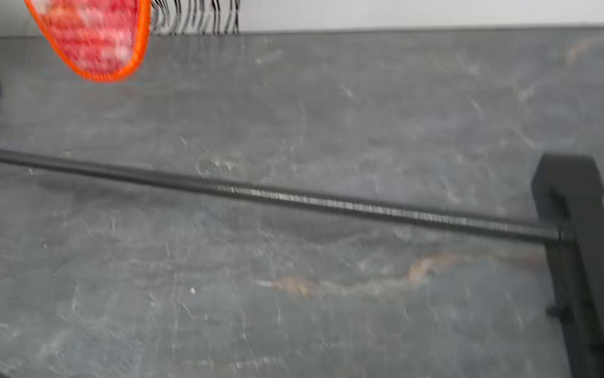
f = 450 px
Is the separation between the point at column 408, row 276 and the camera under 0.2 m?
no

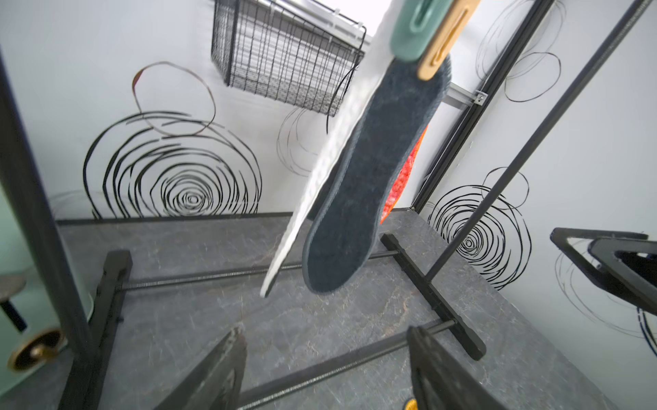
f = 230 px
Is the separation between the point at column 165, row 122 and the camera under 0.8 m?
yes

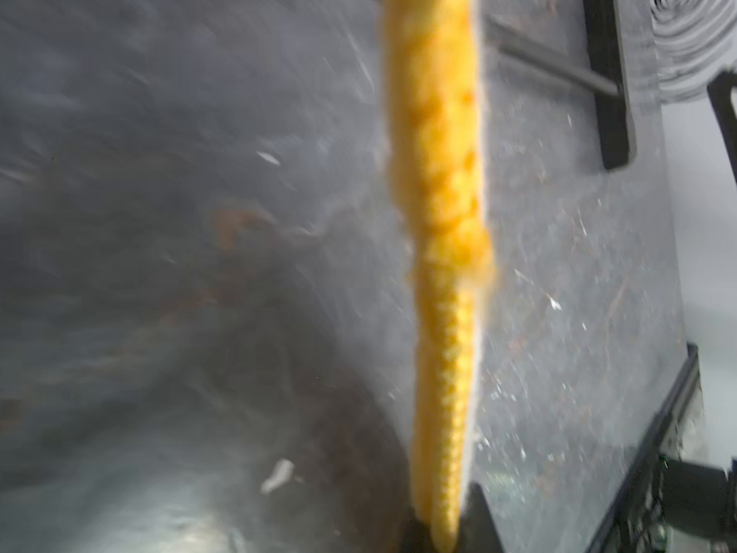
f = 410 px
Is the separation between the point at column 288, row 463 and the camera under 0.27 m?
yes

